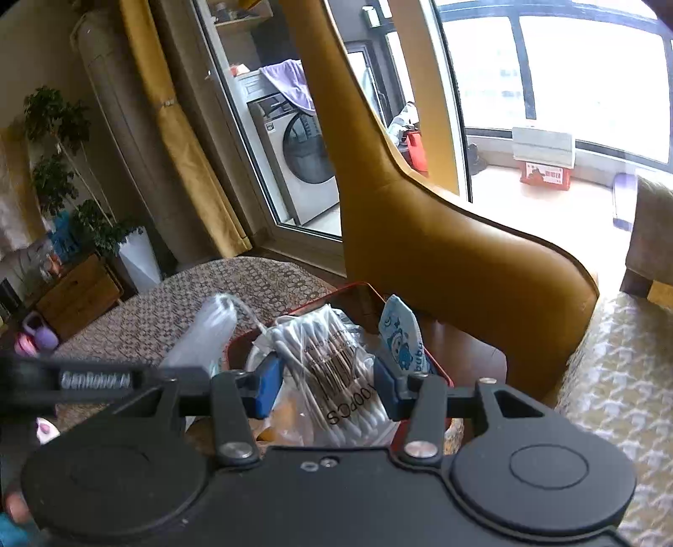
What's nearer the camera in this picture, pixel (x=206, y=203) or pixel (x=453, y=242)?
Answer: Pixel (x=453, y=242)
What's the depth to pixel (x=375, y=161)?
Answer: Roughly 63.0 cm
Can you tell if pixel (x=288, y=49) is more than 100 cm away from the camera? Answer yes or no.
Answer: Yes
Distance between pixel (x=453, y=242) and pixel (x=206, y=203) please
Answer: Roughly 135.9 cm
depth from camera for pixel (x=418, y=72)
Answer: Roughly 61.3 cm
